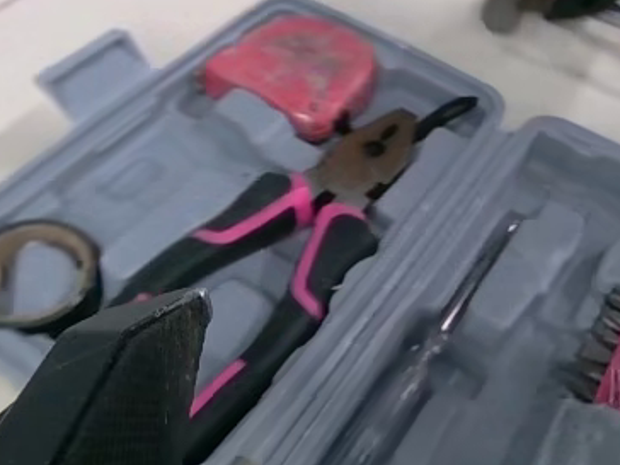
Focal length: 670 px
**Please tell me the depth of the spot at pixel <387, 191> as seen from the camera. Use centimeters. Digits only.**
25.1

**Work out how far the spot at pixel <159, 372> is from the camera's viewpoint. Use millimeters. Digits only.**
85

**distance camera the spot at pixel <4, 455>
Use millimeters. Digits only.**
63

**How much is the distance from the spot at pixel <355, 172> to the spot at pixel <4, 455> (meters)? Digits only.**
0.198

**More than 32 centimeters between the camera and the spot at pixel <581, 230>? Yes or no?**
No.

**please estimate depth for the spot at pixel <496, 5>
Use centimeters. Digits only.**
35.2

